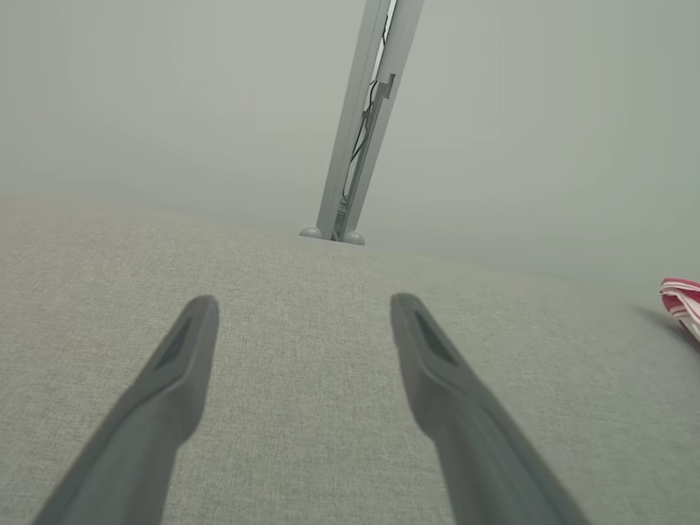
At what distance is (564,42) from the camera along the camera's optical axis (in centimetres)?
60.2

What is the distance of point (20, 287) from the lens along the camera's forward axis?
0.897 ft

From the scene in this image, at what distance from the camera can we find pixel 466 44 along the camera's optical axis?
23.31 inches

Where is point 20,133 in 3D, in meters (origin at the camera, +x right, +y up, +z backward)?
(-0.483, 0.188, -0.586)

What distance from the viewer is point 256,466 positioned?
0.686ft

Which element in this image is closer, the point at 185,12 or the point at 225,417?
the point at 225,417

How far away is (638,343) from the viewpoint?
402 millimetres

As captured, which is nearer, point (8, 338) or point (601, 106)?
point (8, 338)

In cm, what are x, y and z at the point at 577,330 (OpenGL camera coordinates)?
(19.2, -5.8, -39.2)

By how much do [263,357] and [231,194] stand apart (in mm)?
458

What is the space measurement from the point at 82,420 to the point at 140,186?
52.4cm

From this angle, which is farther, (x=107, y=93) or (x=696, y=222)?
(x=696, y=222)

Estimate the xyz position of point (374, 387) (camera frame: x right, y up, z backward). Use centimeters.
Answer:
(1.4, -7.6, -27.0)

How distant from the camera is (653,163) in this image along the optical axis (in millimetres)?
710

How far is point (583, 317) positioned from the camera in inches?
16.52

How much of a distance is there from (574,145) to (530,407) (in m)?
0.529

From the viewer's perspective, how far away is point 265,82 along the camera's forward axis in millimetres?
584

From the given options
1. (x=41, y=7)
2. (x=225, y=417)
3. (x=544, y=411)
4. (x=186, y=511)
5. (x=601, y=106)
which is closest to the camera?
(x=186, y=511)

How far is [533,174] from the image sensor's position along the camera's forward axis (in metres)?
0.705

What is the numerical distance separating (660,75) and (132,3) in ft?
2.386

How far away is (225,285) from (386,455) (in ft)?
0.554

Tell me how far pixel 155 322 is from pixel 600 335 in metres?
0.360

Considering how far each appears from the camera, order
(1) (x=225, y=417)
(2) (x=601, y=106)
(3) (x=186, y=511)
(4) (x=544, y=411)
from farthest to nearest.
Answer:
1. (2) (x=601, y=106)
2. (4) (x=544, y=411)
3. (1) (x=225, y=417)
4. (3) (x=186, y=511)
